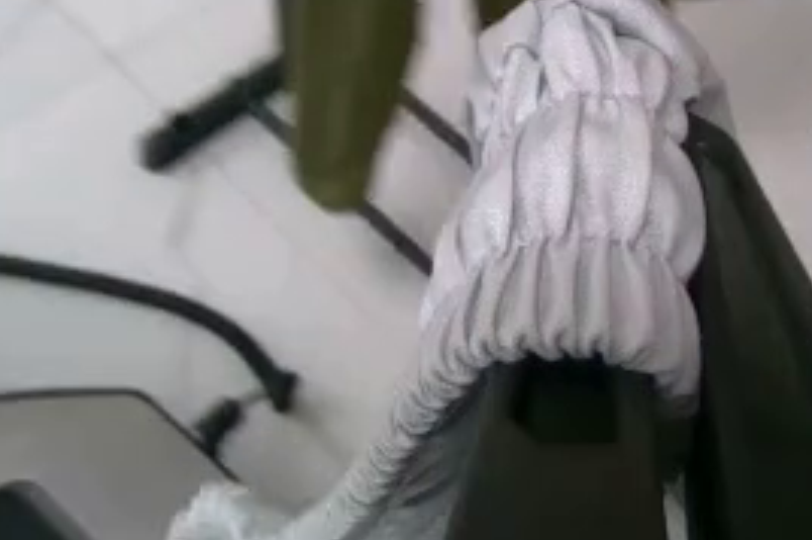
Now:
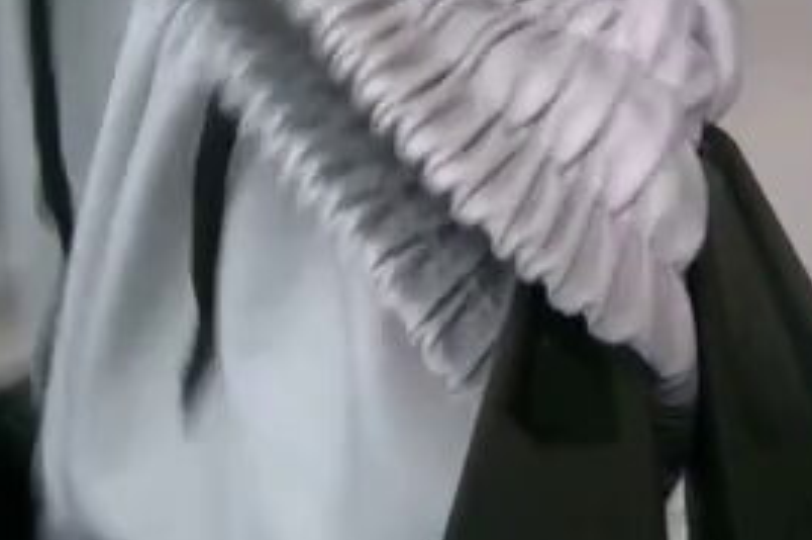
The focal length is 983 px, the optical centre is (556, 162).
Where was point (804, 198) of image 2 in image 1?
out of view
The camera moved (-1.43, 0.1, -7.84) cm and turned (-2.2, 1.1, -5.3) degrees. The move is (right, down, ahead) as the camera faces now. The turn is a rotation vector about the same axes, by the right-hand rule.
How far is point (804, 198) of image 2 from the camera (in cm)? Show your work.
Same point in image 1: out of view, so can't triangulate
Depth ≈ 136.7 cm
